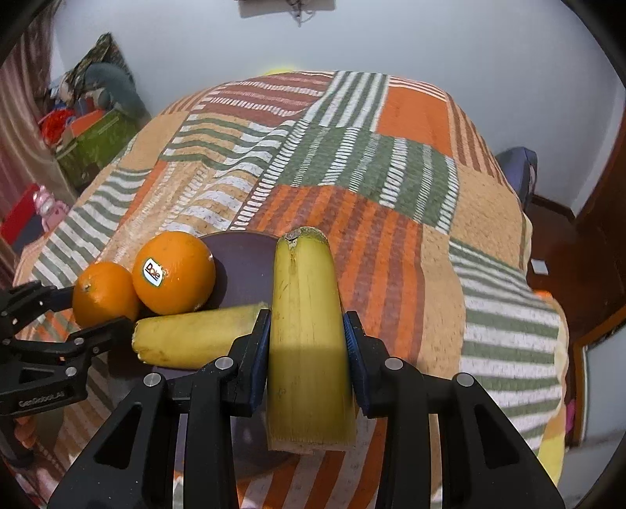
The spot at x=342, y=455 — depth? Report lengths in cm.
10.6 cm
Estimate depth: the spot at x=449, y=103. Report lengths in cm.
32.8 cm
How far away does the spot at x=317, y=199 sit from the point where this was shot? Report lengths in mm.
224 mm
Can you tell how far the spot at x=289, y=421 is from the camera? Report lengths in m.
0.071 m
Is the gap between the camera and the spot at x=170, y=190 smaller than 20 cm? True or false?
false
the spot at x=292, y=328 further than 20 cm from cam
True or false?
false
